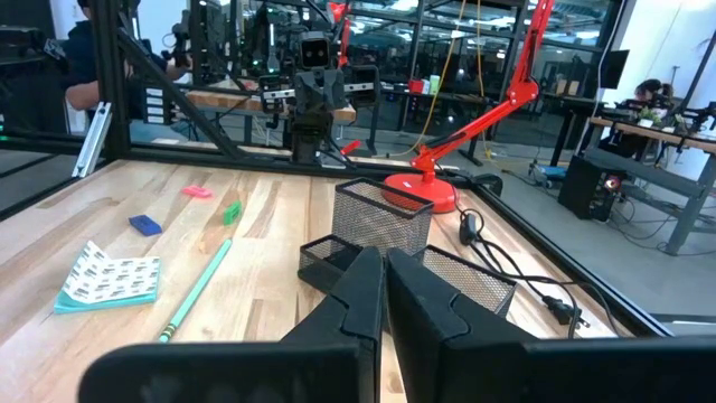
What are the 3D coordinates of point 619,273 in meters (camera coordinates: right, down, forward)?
(1.710, 0.487, 2.349)

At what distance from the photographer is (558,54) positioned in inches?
163.48

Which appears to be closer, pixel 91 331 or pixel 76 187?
pixel 91 331

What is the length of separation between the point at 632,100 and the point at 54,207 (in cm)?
440.9

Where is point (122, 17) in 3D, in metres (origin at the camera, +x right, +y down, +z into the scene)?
(-0.405, -0.313, 0.621)

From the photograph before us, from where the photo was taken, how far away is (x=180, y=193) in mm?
575

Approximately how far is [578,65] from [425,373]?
4.908m

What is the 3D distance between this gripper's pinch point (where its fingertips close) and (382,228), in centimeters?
26.9

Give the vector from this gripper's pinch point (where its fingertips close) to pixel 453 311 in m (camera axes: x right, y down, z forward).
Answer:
(0.007, 0.002, -0.042)

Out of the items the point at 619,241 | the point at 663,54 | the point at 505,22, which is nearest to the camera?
the point at 619,241

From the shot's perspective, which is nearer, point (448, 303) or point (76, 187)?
point (448, 303)

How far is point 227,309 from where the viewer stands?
346mm

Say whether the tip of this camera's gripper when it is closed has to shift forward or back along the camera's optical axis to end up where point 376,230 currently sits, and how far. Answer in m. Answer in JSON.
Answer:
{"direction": "forward", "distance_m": 0.274}

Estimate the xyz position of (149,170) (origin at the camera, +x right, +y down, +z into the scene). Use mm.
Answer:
(-372, -51, 647)

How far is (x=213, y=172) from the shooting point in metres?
0.679

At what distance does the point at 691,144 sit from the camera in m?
2.658

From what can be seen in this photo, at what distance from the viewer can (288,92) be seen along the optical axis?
56.5 centimetres

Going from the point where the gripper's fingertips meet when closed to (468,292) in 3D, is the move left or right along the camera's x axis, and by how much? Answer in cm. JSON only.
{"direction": "right", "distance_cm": 11.0}

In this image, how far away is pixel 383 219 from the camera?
0.372m

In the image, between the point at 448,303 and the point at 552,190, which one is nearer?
the point at 448,303

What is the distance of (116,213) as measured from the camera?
488mm

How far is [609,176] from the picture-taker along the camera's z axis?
307.4 centimetres

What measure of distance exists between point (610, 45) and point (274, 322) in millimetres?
5161

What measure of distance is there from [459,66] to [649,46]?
196.1cm

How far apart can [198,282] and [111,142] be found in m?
0.462

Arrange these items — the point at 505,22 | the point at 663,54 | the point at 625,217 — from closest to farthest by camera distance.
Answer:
the point at 625,217, the point at 663,54, the point at 505,22

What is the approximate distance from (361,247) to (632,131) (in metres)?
3.685
